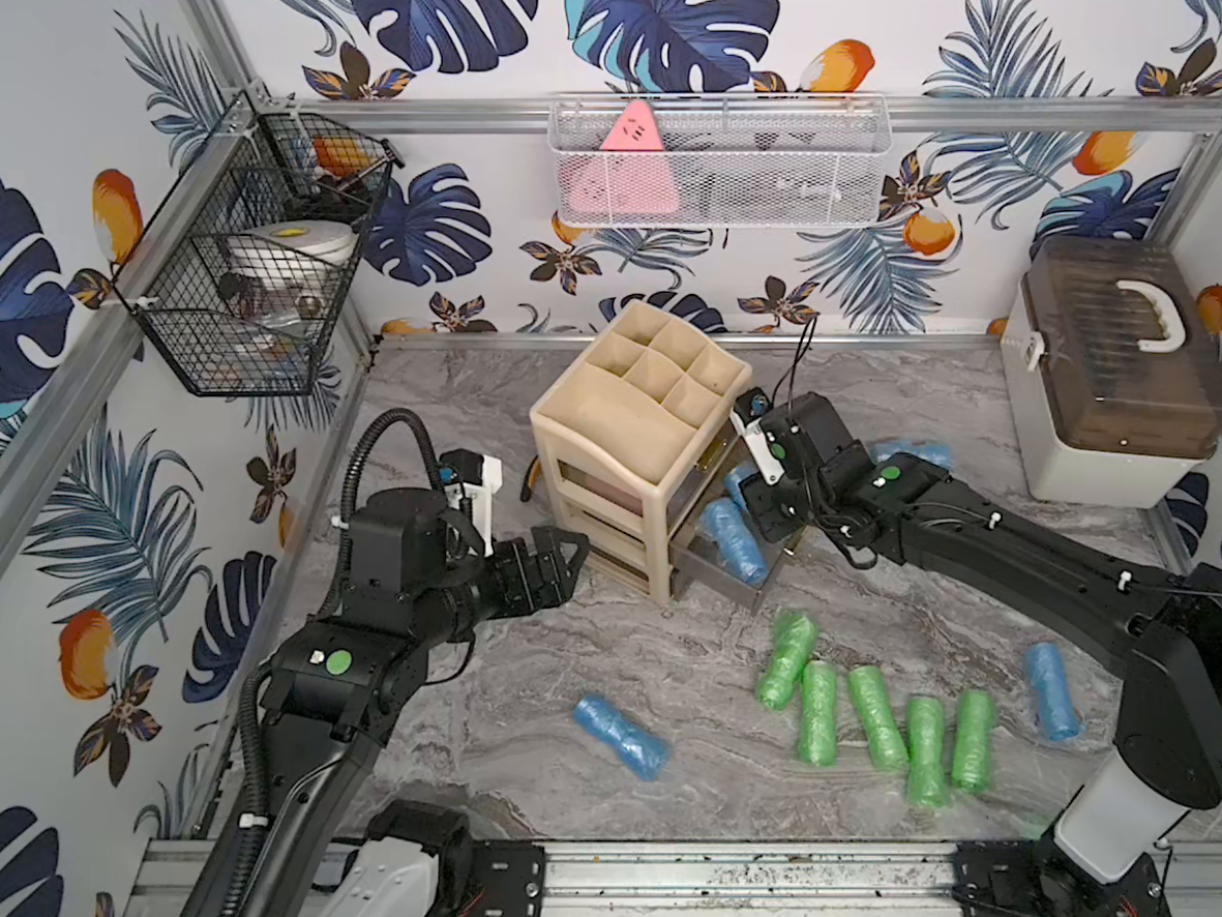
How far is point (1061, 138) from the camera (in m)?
1.01
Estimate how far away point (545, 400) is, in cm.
79.0
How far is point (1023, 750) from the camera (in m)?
0.85
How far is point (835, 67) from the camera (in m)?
0.93
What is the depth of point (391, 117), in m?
0.95
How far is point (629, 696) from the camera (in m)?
0.89
